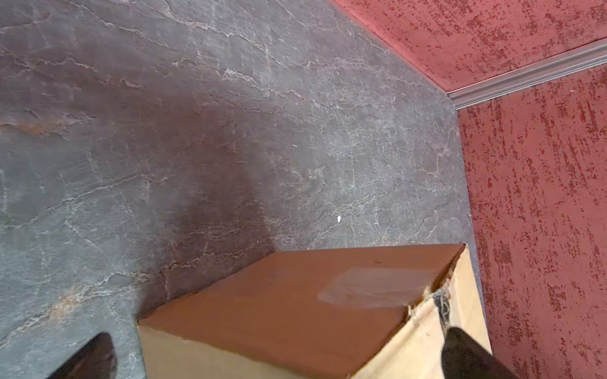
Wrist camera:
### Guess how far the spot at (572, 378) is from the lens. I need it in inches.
approximately 25.4 inches

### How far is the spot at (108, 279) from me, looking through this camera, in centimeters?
approximately 20.5 centimeters

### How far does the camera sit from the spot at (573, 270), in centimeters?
approximately 65.6 centimeters

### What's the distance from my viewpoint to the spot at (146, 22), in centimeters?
approximately 24.3 centimeters

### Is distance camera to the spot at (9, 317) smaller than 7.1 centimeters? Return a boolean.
false

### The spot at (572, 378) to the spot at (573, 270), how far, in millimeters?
approximately 172 millimeters

